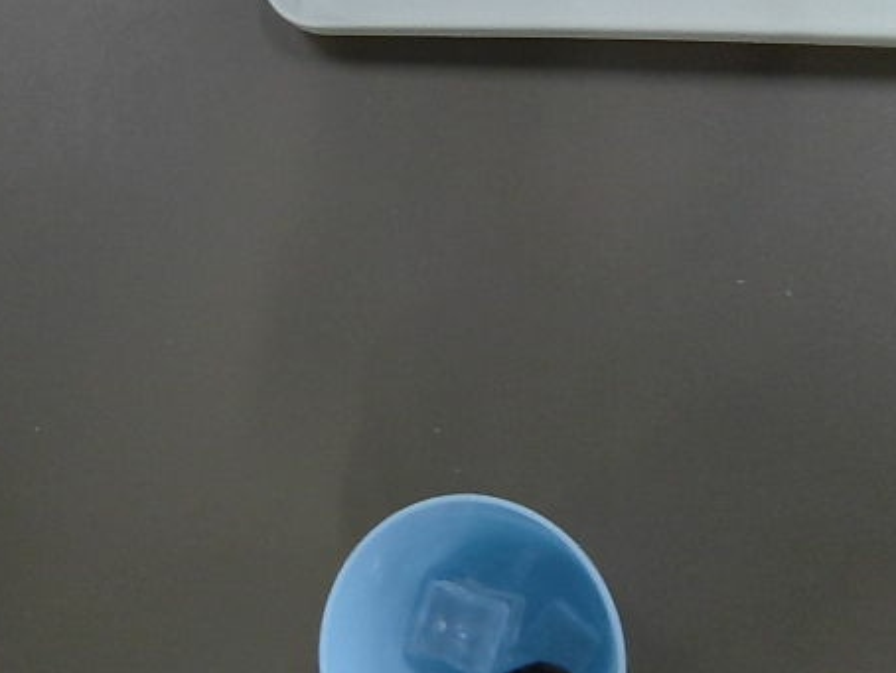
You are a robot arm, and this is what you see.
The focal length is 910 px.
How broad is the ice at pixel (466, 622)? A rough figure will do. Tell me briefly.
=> Roughly 31 millimetres.
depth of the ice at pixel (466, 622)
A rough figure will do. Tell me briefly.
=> The ice at pixel (466, 622) sits about 282 millimetres away.
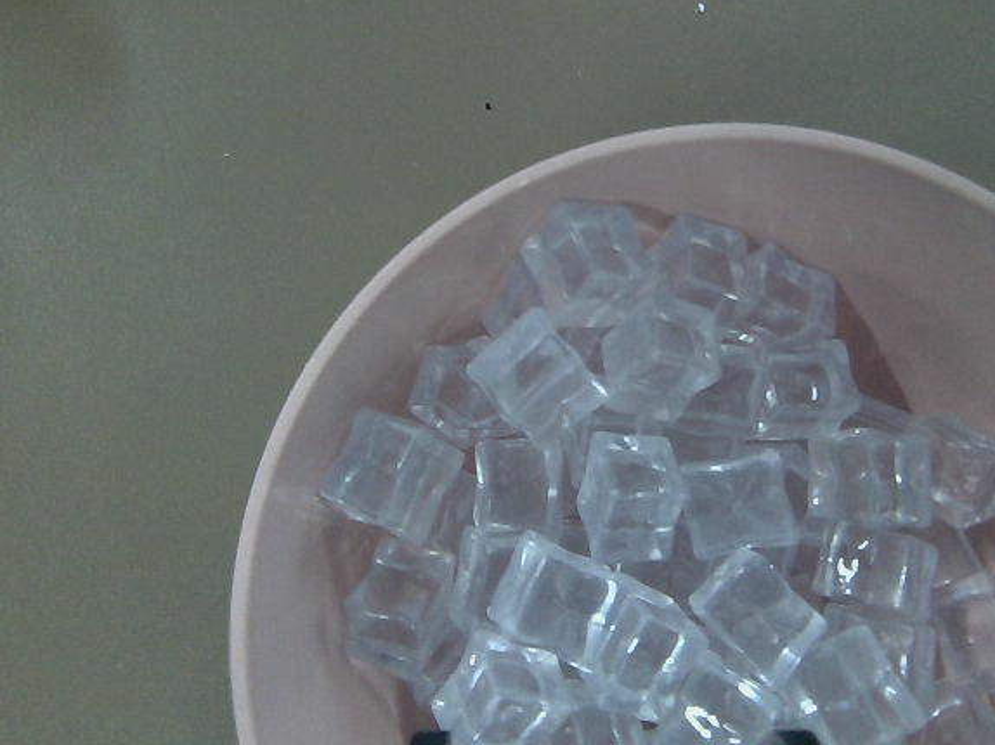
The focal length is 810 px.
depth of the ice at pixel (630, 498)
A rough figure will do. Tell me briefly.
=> The ice at pixel (630, 498) sits about 187 millimetres away.
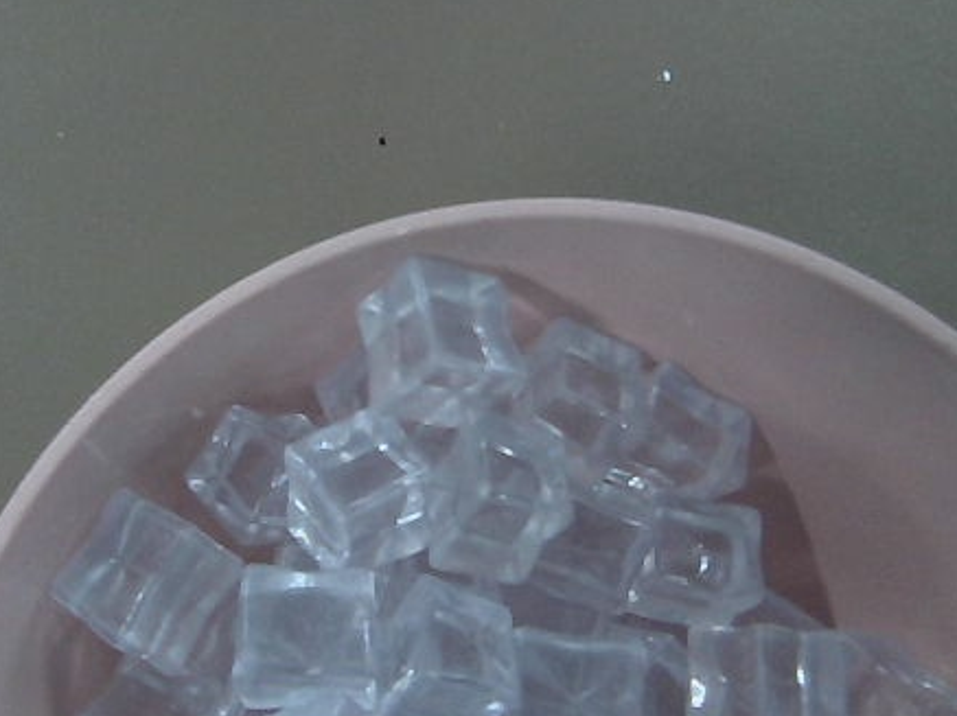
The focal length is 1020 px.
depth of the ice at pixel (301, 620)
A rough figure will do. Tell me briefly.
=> The ice at pixel (301, 620) sits about 186 millimetres away.
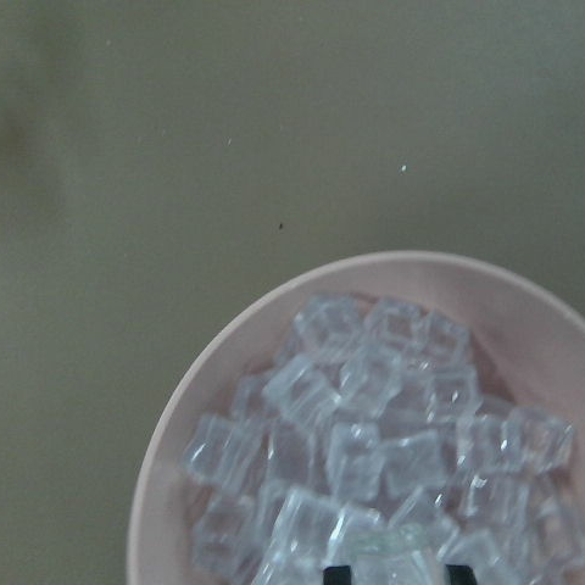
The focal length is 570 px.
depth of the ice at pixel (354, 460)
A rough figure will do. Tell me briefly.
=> The ice at pixel (354, 460) sits about 237 millimetres away.
